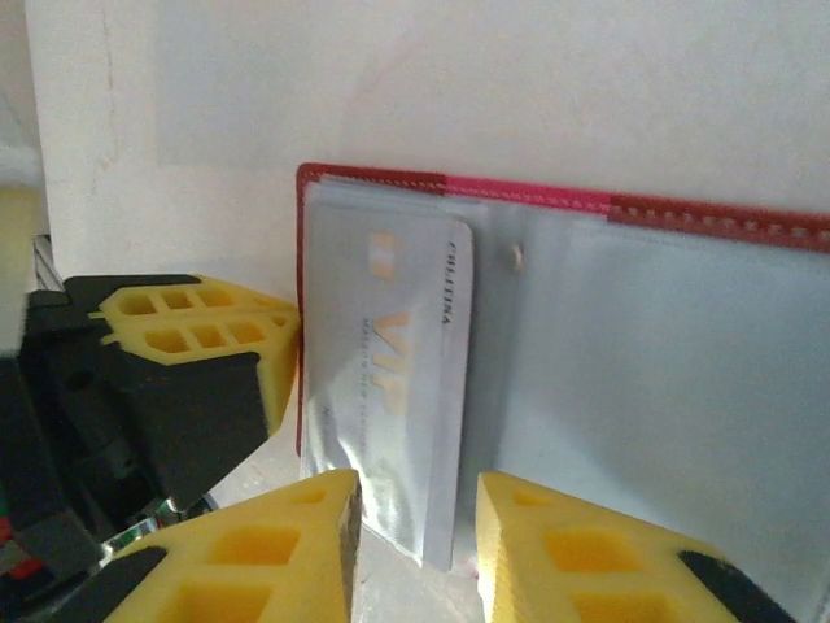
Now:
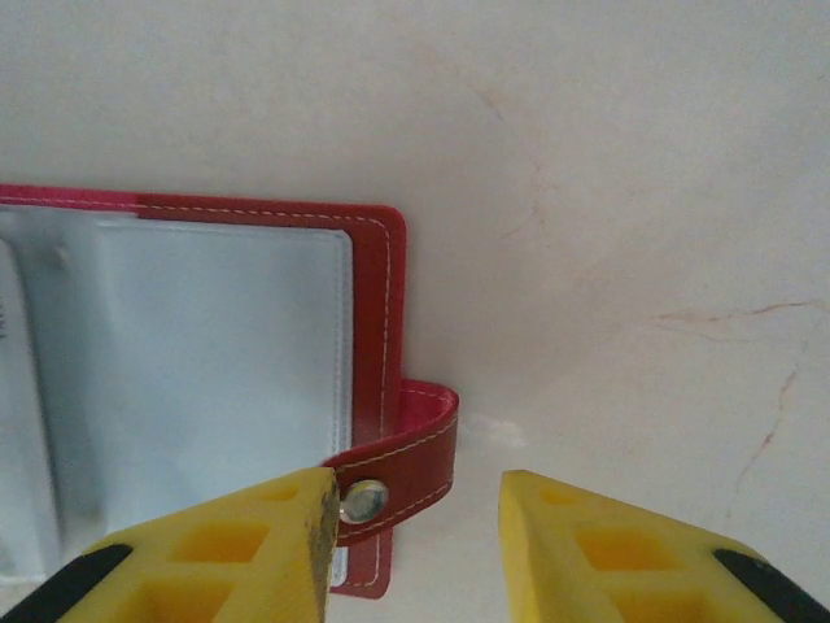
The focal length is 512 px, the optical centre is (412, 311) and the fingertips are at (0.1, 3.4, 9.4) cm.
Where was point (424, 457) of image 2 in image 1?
out of view
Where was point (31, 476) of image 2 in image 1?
[440, 458]
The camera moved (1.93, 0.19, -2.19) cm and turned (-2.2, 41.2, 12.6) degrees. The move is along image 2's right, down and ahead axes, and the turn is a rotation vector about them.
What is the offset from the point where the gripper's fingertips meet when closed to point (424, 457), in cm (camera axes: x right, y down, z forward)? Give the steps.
Match in image 1: out of view, so can't triangulate
Estimated depth ~ 10.9 cm
Right of the camera = (x - centre x) * depth / focal length = (424 - 412) * 10.9 / 512 = 0.3 cm
Down from the camera = (y - centre y) * depth / focal length = (457 - 311) * 10.9 / 512 = 3.1 cm
Offset = (right, down, depth) - fingertips = (0.3, 3.1, 10.9) - (0.1, 3.4, 9.4) = (0.2, -0.3, 1.5) cm
Would the fingertips close on that exact spot? maybe
